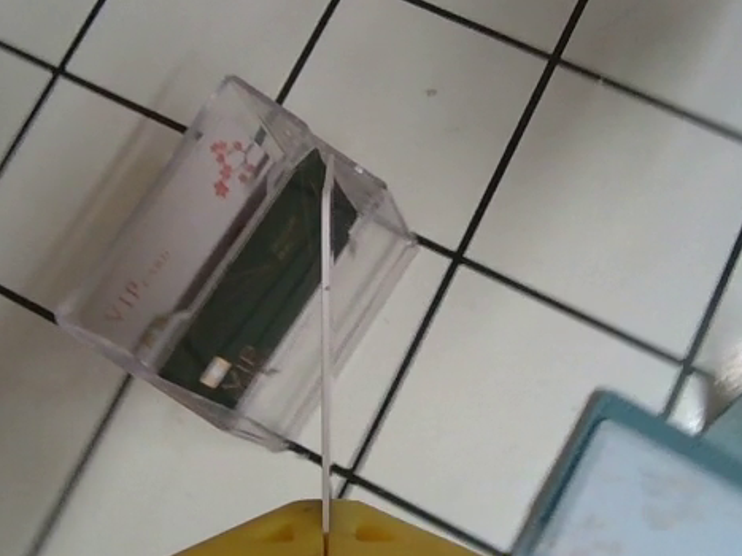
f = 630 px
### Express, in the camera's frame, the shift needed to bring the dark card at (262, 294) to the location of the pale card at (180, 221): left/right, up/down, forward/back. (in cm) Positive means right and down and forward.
(-3, -2, -1)

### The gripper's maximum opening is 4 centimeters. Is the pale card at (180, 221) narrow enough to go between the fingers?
Yes

